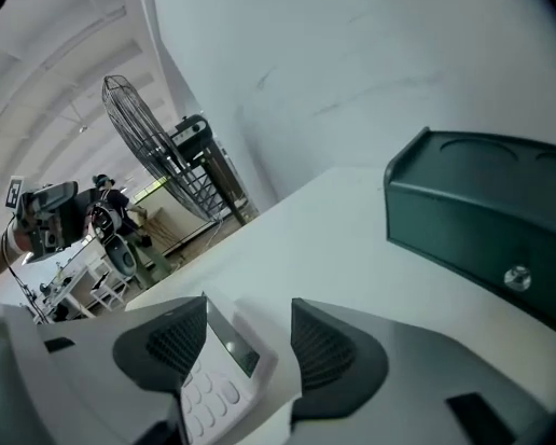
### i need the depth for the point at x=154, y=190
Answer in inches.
83.7 inches

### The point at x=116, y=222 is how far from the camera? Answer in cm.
112.8 centimetres

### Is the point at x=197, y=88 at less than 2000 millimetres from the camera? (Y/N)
Y

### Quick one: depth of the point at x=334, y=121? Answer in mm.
308 millimetres

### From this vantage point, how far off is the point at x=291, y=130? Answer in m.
0.445 metres

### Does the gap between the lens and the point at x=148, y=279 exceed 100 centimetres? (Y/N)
Y

